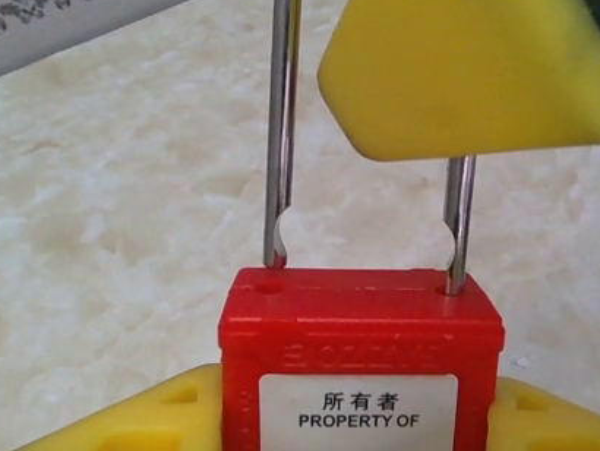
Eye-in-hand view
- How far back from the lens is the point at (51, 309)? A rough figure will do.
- 39 centimeters
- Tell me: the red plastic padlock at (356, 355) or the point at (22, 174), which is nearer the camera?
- The red plastic padlock at (356, 355)
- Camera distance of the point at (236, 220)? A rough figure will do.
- 43 centimeters
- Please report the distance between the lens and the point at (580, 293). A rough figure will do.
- 37 centimeters
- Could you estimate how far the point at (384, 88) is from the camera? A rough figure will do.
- 7 centimeters
